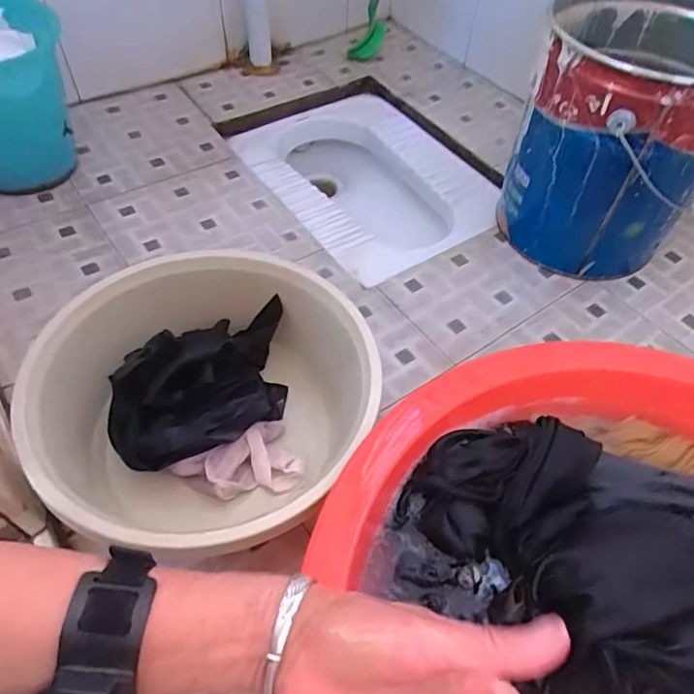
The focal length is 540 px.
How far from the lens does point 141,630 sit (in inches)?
9.74

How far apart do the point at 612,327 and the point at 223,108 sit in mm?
877

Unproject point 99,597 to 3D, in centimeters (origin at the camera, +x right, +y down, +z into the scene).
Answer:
(-11.6, 11.7, 25.2)

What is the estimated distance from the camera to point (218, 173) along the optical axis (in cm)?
100.5

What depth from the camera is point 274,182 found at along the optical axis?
3.416ft

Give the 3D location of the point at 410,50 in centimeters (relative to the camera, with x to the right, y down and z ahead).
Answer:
(15.1, -70.4, 128.3)

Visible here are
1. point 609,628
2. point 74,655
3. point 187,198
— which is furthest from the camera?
point 187,198

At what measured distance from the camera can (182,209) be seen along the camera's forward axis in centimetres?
93.7

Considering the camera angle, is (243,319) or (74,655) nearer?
(74,655)

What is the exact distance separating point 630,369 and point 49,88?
2.896 ft

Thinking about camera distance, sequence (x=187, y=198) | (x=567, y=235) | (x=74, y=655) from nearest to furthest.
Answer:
(x=74, y=655) → (x=567, y=235) → (x=187, y=198)

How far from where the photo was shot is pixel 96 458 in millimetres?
690

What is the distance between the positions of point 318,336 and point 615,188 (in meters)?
0.44

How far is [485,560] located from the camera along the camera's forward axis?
48.4 centimetres

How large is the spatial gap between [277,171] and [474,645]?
3.239ft

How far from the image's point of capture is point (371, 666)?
0.25 metres

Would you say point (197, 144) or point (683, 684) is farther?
point (197, 144)

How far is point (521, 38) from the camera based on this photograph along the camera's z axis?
47.11 inches

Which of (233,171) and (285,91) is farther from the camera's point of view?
(285,91)

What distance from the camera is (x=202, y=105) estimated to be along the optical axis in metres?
1.17

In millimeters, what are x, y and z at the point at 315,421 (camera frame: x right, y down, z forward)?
(-46, 109, 792)

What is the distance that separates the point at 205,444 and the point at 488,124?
0.90 m

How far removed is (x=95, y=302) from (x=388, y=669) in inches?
20.55
